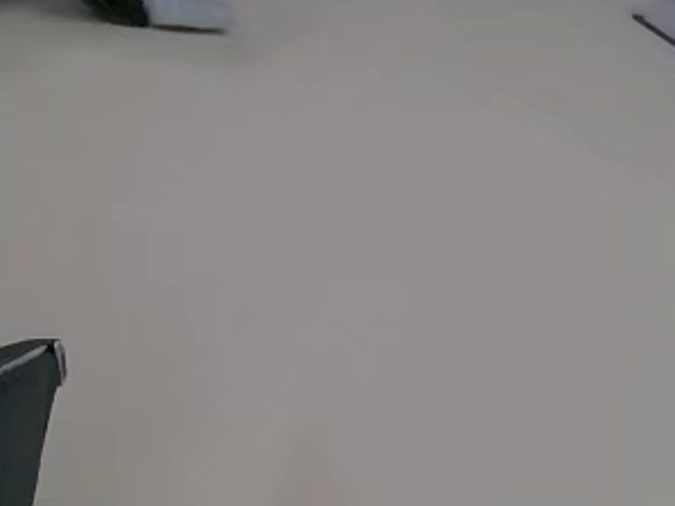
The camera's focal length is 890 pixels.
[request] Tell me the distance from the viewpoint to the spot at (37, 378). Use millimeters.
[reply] 94
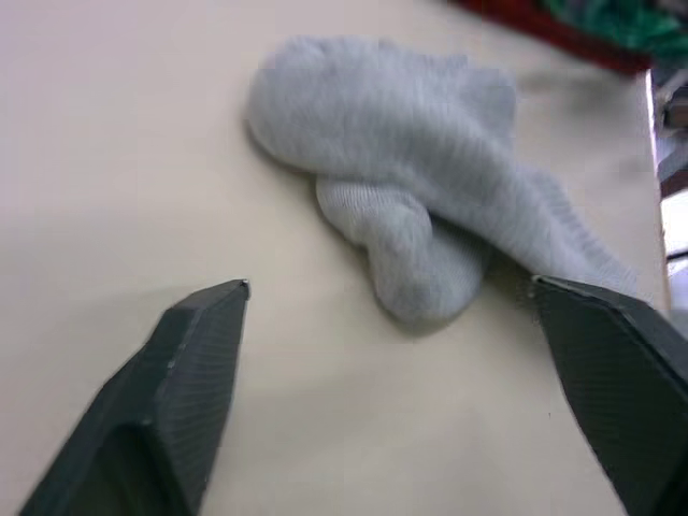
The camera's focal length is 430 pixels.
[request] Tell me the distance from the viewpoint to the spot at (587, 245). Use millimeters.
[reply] 173
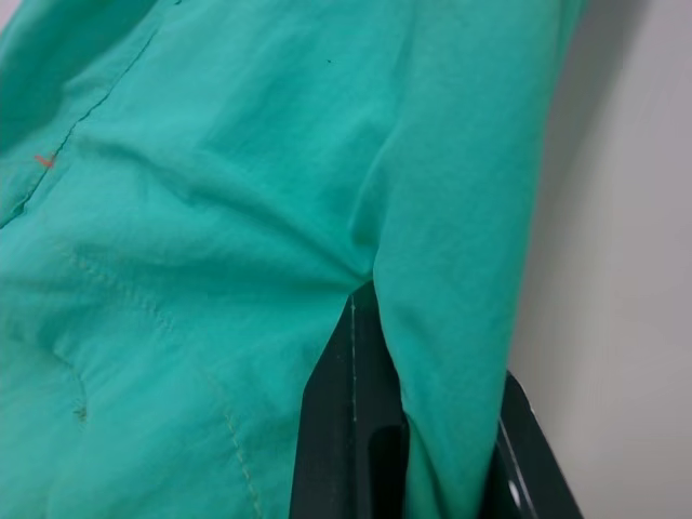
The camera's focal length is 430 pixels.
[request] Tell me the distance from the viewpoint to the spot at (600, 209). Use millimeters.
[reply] 101
